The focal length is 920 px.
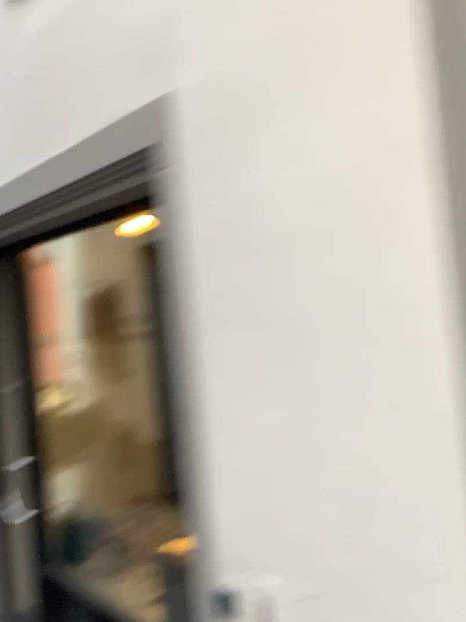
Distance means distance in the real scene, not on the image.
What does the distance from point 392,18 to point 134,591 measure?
11.2ft

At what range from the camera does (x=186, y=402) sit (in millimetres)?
2793

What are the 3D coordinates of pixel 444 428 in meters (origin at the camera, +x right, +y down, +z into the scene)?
(0.43, 0.24, 1.90)

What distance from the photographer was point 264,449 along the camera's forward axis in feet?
8.14

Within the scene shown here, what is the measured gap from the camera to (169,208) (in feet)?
9.10

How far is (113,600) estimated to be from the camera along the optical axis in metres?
4.60

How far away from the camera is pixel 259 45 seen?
230cm

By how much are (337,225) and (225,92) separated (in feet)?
1.92

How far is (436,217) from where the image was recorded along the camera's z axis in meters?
1.87

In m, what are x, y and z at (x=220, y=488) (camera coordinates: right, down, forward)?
(-0.03, 0.50, 2.70)

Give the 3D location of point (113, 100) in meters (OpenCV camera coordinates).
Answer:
(-0.40, -0.71, 3.07)

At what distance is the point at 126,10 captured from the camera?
2.94 metres

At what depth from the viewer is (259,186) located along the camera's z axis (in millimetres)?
2370

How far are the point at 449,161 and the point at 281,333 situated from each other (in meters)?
0.71

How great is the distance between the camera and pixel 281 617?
2.49 meters
